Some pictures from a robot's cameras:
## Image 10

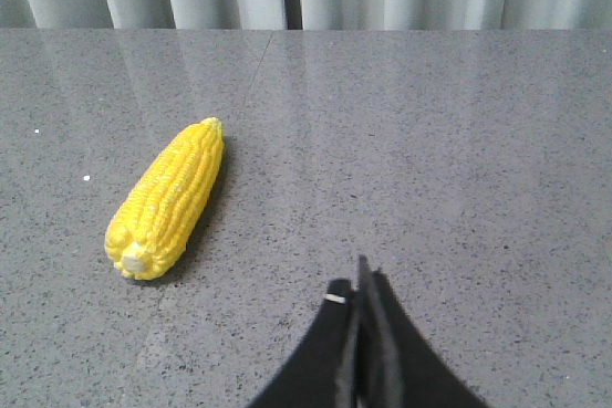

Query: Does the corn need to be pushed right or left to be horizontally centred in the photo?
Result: right
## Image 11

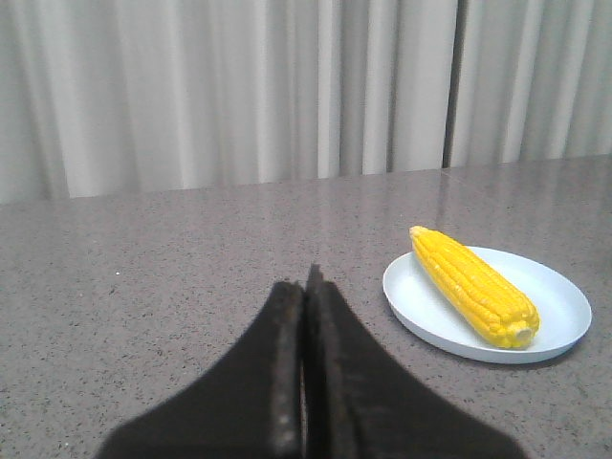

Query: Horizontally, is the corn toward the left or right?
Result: right
